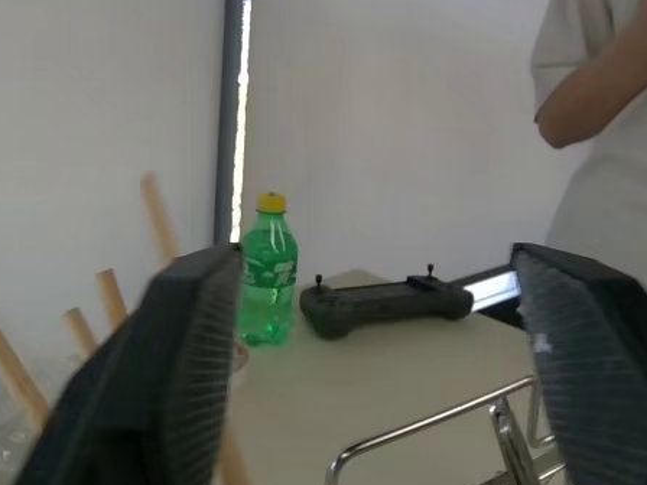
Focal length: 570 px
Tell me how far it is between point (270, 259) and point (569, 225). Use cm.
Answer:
43.5 cm
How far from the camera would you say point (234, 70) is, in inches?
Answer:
35.5 in
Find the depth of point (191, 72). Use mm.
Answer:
861 mm
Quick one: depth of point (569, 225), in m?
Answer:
0.789 m
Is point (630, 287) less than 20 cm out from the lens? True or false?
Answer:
true
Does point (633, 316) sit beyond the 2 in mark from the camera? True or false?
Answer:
true
